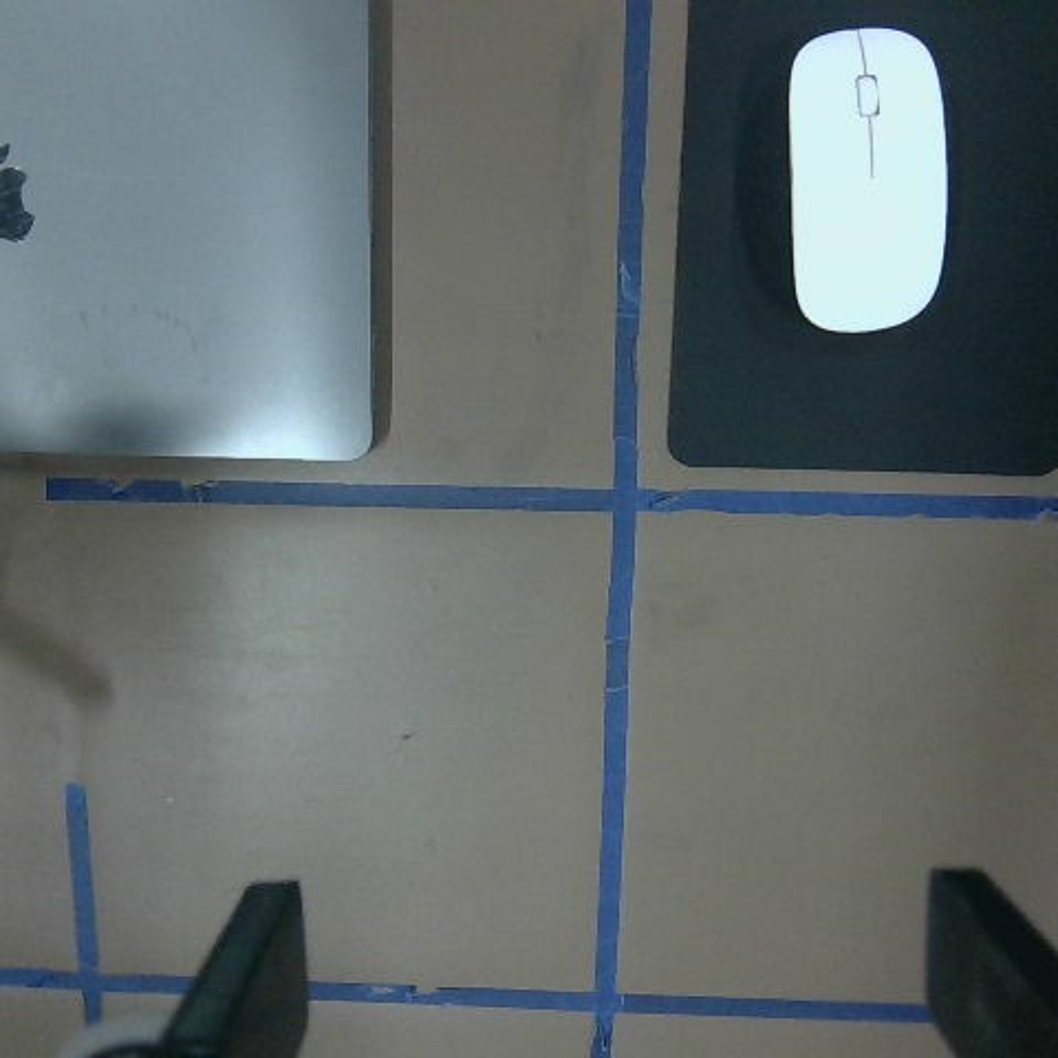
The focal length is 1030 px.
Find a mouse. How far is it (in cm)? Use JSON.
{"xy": [869, 203], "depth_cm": 38.7}
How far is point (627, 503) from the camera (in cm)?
43.7
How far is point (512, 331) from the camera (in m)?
0.424
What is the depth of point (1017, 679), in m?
0.446
